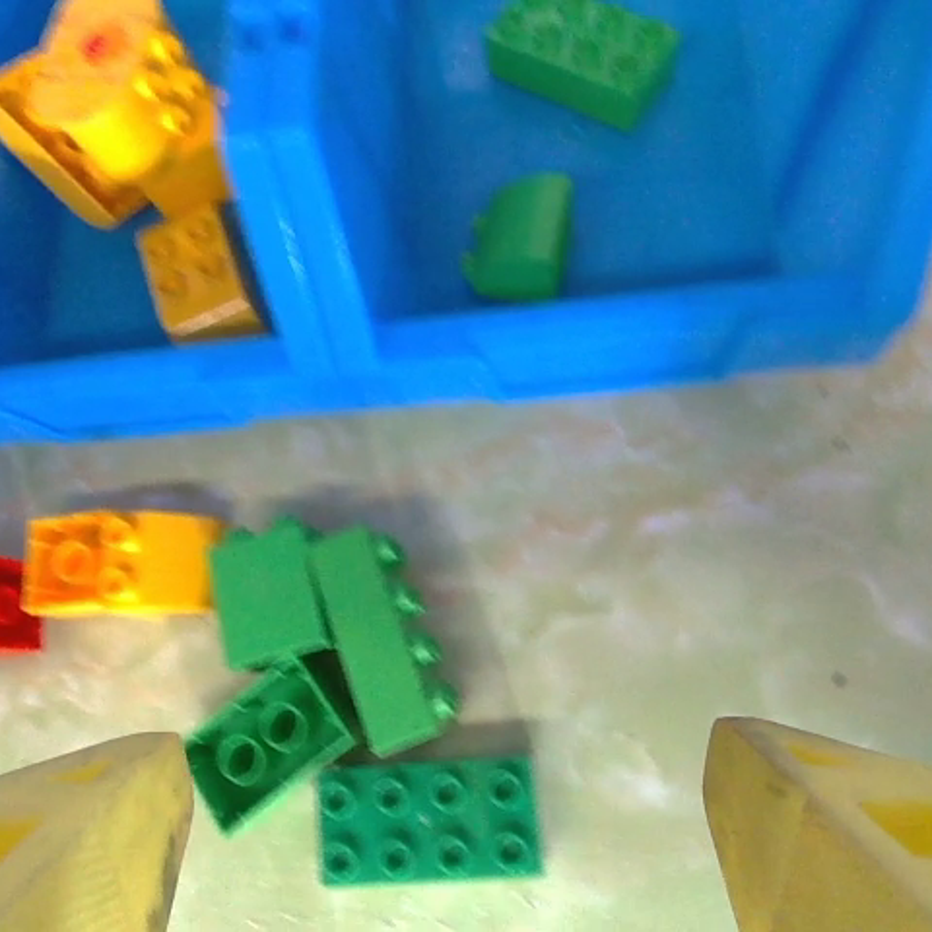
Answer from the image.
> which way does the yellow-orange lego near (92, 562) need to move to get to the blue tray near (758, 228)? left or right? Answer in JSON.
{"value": "right"}
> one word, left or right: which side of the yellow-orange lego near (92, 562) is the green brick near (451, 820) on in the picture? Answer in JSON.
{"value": "right"}
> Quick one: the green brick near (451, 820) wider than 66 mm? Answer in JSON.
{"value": false}
